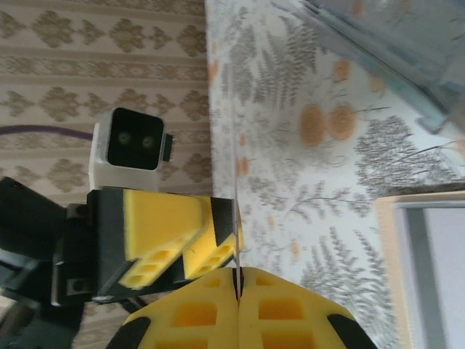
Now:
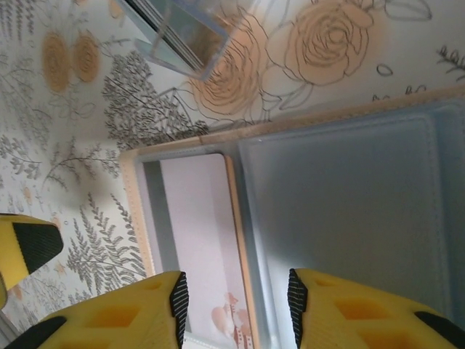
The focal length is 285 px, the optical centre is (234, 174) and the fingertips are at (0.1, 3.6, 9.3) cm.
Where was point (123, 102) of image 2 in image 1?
[376, 156]
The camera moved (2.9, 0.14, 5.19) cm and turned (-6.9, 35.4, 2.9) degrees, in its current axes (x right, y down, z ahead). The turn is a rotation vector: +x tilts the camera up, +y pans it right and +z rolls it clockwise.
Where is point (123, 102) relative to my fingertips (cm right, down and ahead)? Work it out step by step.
Same point in image 1: (376, 156)
Lens distortion: small
With the camera's turn undone = (376, 156) rotated by (6.9, -35.4, -2.9) degrees = (188, 121)
Parallax in x = 188 - 123 = 65 px
Pixels from centre = 188 - 234 = -46 px
Depth = (focal length * move right - pixels from centre * move ahead) / parallax = (285 * 2.9 - (-46) * 5.19) / 65 = (826.5 - (-238.74)) / 65 = 1065.24 / 65 = 16.4 cm
Right of the camera = (x - centre x) * depth / focal length = (123 - 234) * 16.4 / 285 = -6.4 cm
Down from the camera = (y - centre y) * depth / focal length = (102 - 174) * 16.4 / 285 = -4.1 cm
Offset = (right, down, depth) - fingertips = (-6.4, -4.1, 16.4) - (0.1, 3.6, 9.3) = (-6.5, -7.7, 7.1) cm
Is that point where the fingertips would close? no
